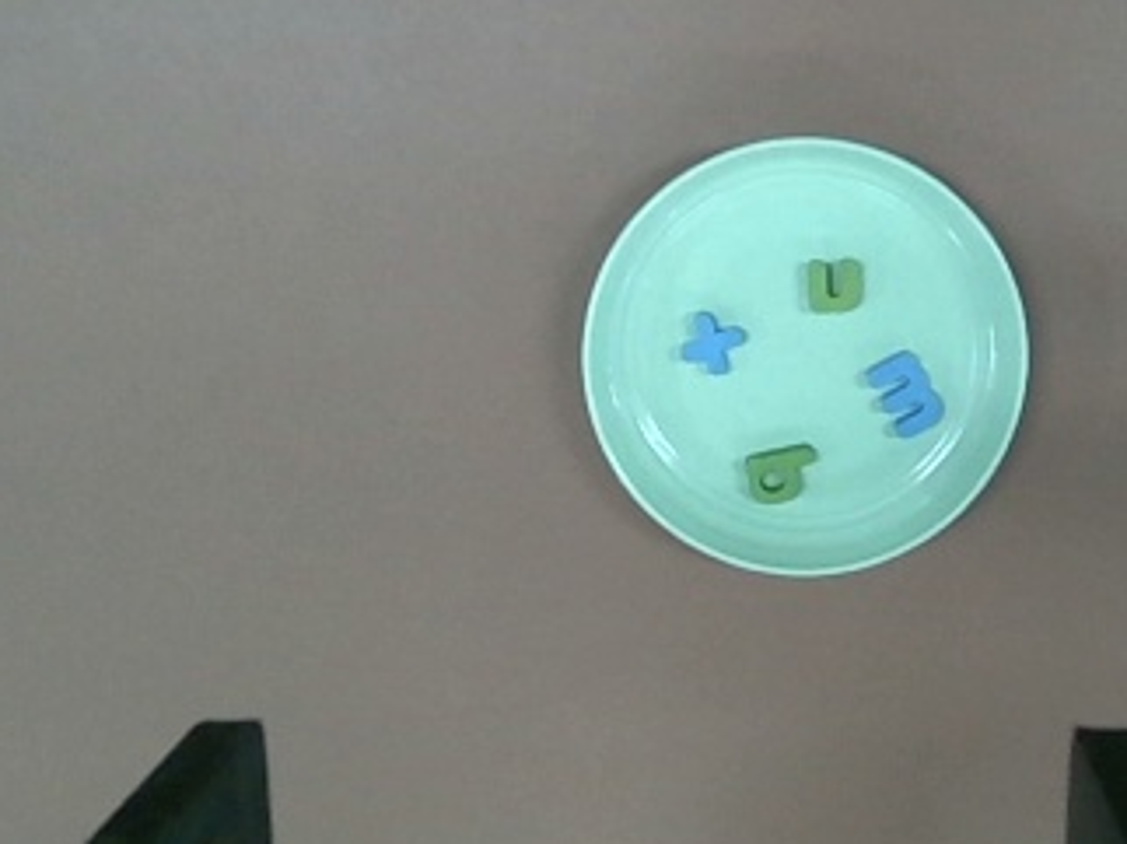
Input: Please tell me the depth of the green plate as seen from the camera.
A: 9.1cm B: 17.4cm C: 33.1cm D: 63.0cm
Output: D
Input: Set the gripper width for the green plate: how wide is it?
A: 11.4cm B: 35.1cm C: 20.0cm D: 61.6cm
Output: C
